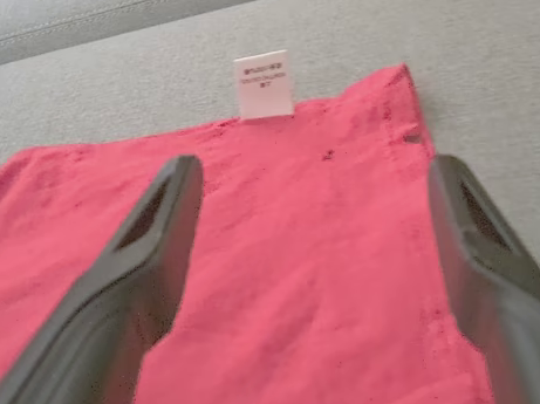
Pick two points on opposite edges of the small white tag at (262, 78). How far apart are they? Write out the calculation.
Physical size ≈ 3.0 cm
Opposite edges: (259, 55), (269, 116)
Apparent size = √((269 - 259)² + (116 - 55)²) = 62 px
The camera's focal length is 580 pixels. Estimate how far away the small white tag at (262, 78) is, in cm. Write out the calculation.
Depth = focal length × physical size / apparent size = 580 × 3.0 / 62 = 28.1 cm
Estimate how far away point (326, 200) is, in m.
0.239
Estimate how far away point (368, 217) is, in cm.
22.8
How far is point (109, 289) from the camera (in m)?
0.077
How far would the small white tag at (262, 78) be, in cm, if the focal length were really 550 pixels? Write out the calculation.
Depth = focal length × physical size / apparent size = 550 × 3.0 / 62 = 26.6 cm
